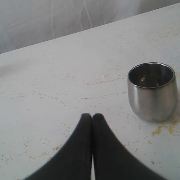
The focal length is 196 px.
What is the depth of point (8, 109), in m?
0.429
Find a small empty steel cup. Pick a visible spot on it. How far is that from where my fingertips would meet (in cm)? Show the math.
Where the fingertips would meet: pixel (92, 127), depth ≈ 12.0 cm
Small empty steel cup: pixel (153, 90), depth ≈ 27.2 cm
Forward = object depth − fingertip depth = 27.2 − 12.0 = 15.2 cm
Right of the fingertips ≈ 8.7 cm
Down from the fingertips ≈ -1.1 cm
Straight-line distance = √(forward² + right² + down²) = √(15.2² + 8.7² + (-1.1)²) = 17.5 cm
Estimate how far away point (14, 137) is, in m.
0.358
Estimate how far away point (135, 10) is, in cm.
77.7
